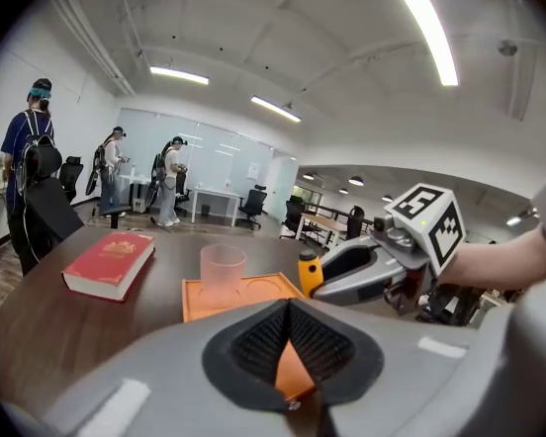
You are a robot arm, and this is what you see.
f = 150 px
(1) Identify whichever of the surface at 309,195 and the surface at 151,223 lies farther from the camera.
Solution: The surface at 309,195
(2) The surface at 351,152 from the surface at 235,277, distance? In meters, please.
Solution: Roughly 3.50 m
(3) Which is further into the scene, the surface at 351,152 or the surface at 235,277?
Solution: The surface at 351,152
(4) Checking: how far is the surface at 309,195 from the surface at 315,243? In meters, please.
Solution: Roughly 2.24 m
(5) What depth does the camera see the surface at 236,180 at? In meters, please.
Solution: Roughly 3.78 m
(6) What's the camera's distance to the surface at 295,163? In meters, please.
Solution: Roughly 4.40 m
